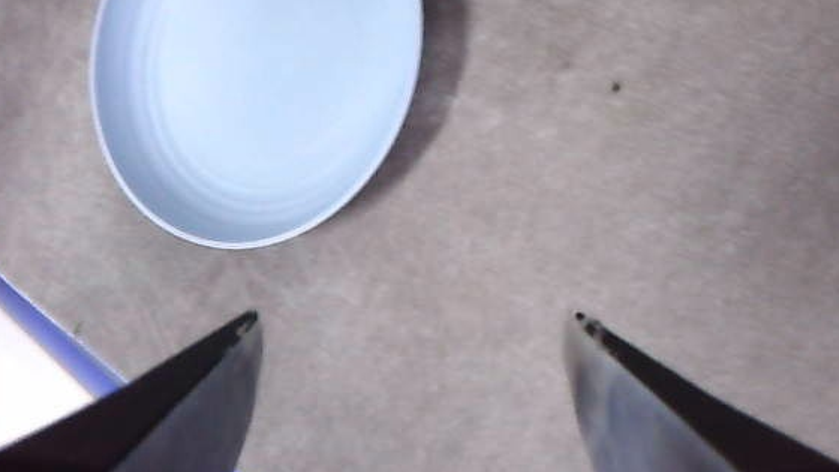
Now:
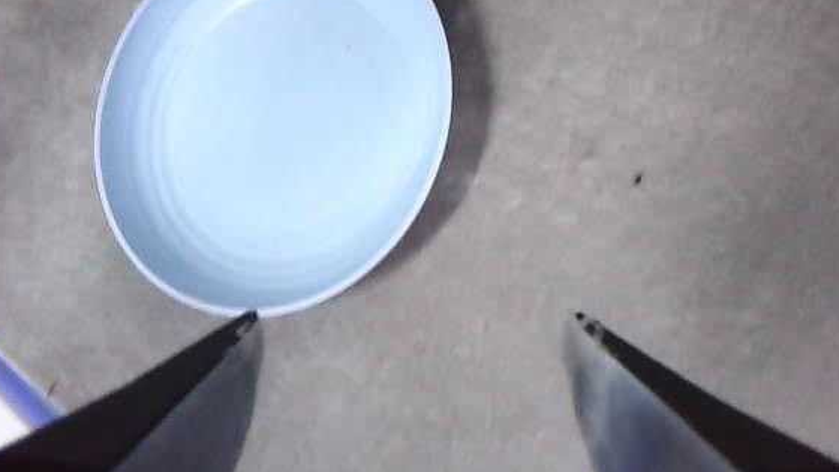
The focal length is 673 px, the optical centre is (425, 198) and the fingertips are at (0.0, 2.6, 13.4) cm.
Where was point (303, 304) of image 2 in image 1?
[294, 233]
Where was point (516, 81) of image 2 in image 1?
out of view
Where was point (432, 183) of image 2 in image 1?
[407, 112]
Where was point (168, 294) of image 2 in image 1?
[171, 233]
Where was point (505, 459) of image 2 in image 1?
[498, 369]
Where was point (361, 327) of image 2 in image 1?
[355, 254]
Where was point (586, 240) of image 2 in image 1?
[567, 152]
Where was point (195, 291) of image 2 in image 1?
[195, 228]
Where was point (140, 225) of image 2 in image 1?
[140, 170]
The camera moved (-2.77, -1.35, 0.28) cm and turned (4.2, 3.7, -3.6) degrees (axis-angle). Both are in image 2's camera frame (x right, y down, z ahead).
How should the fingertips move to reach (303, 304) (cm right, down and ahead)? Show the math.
In image 1: (294, 233)
Lens distortion: small
Corrected for the turn = (294, 233) rotated by (-4.2, -3.7, 3.6) degrees = (244, 274)
Shift in x = 244 - 303 = -59 px
Pixels from centre = 244 - 425 = -181 px
Depth = (focal length * move right - pixels from centre * move ahead) / shift = (673 * (-2.77) - (-181) * 0.28) / (-59) = (-1864.21 - (-50.68)) / (-59) = -1813.53 / (-59) = 30.7 cm
Right of the camera = (x - centre x) * depth / focal length = (303 - 425) * 30.7 / 673 = -5.6 cm
Down from the camera = (y - centre y) * depth / focal length = (304 - 198) * 30.7 / 673 = 4.8 cm
Offset = (right, down, depth) - fingertips = (-5.6, 4.8, 30.7) - (0.0, 2.6, 13.4) = (-5.6, 2.2, 17.3) cm
Between the fingers? no
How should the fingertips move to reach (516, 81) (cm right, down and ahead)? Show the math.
In image 1: out of view, so can't triangulate
Depth by eye ~ 32.1 cm
Right of the camera = (x - centre x) * depth / focal length = (516 - 425) * 32.1 / 673 = 4.3 cm
Down from the camera = (y - centre y) * depth / focal length = (81 - 198) * 32.1 / 673 = -5.6 cm
Offset = (right, down, depth) - fingertips = (4.3, -5.6, 32.1) - (0.0, 2.6, 13.4) = (4.3, -8.2, 18.7) cm
Between the fingers? no
